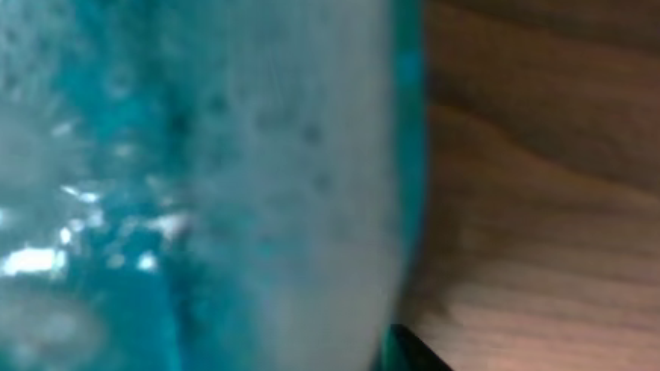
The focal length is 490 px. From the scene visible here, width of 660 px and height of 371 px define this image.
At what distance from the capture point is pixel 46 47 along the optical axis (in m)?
0.079

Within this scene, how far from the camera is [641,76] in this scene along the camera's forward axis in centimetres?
8.4

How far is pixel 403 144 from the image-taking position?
0.089m

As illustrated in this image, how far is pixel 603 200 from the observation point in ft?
0.308

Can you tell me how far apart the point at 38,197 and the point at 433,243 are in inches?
3.03

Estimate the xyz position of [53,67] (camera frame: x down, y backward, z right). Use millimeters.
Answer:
(-21, -80, -48)

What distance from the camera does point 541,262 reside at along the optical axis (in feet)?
0.326

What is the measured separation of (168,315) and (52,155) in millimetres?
40

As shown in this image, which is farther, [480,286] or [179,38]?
[480,286]

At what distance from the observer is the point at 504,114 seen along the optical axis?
0.282ft

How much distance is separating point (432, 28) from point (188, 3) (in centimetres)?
3.9

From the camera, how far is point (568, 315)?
0.106m

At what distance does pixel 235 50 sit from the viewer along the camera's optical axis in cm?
8.1

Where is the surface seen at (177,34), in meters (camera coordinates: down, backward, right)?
(-0.025, -0.080, -0.026)

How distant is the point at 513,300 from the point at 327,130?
0.170ft

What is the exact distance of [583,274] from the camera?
101mm

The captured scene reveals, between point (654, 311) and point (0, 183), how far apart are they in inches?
5.14

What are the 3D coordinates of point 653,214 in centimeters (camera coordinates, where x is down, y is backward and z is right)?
(0.5, -9.5, 5.7)

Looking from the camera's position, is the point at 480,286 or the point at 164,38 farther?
the point at 480,286

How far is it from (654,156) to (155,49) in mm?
87

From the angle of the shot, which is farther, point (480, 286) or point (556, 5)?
point (480, 286)
